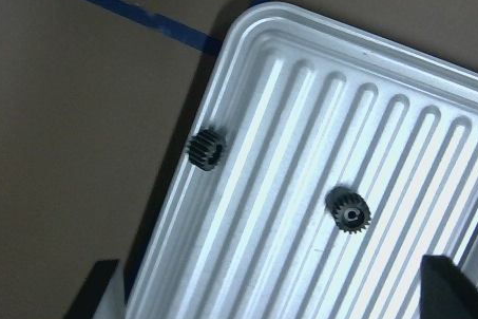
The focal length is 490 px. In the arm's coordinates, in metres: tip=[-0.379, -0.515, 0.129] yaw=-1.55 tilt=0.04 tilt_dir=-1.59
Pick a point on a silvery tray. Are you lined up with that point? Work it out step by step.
Silvery tray: at (387, 156)
Spot straight below the gripper: (243, 162)
Offset right in the image ≈ 0.088 m
Offset up in the image ≈ 0.001 m
Image right, in the arm's axes = (cos(yaw), sin(yaw)) = (cos(-1.55), sin(-1.55)) = (0.021, -1.000)
Image up, in the arm's axes = (-sin(yaw), cos(yaw)) = (1.000, 0.021)
Move = offset right * image right + offset up * image up = 0.088 * (0.021, -1.000) + 0.001 * (1.000, 0.021) = (0.003, -0.088) m
Goal = tip + move = (-0.379, -0.515) + (0.003, -0.088) = (-0.376, -0.603) m
Distance to move = sqrt(0.003^2 + (-0.088)^2) = 0.088 m
Lined up (within 0.02 m)? 0.088 >= 0.02, so no
